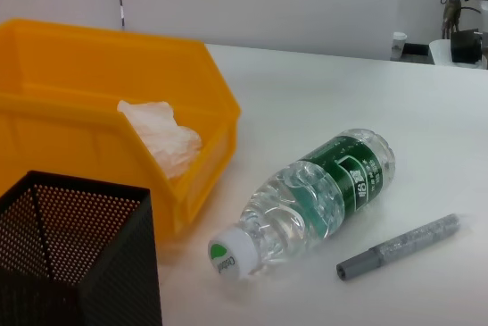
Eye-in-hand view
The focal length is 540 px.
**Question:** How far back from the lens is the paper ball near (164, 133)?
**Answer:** 448 millimeters

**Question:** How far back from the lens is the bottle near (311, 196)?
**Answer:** 384 millimeters

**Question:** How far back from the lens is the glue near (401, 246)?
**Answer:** 403 millimeters

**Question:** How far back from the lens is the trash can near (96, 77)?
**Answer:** 489 millimeters

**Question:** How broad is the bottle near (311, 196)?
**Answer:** 59 millimeters

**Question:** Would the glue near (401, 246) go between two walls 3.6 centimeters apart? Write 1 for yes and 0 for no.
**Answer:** 1

